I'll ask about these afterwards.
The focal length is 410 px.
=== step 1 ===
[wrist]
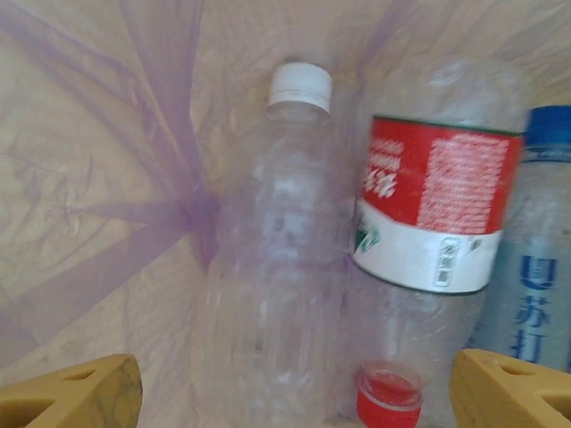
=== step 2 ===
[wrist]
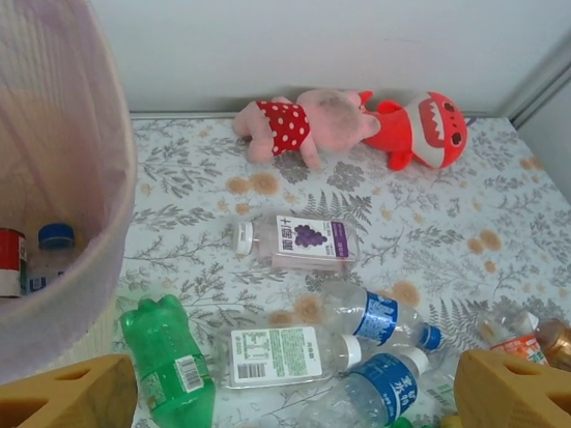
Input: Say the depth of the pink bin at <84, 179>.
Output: 36.6 centimetres
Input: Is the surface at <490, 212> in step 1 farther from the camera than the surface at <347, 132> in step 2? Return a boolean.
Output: False
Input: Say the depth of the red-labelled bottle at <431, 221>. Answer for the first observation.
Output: 16.5 centimetres
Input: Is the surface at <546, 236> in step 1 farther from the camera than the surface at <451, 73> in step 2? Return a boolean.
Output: False
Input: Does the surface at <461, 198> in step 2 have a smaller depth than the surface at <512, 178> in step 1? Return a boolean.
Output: False
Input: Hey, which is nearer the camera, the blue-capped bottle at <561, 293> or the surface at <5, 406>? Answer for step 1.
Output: The surface at <5, 406>
